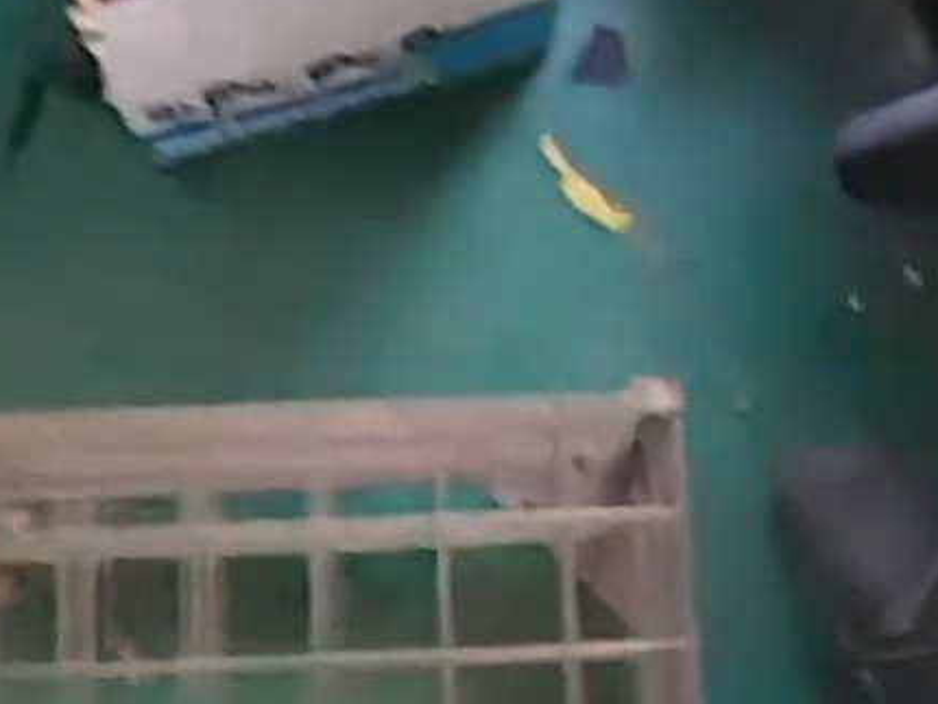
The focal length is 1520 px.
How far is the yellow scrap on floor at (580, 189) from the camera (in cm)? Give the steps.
Endpoints: (538, 143), (629, 232)
Real size: about 12.9 cm
Apparent size = sqrt((629 - 538)^2 + (232 - 143)^2) = 127 px
Depth = focal length * real size / apparent size = 1520 * 12.9 / 127 = 154.4 cm
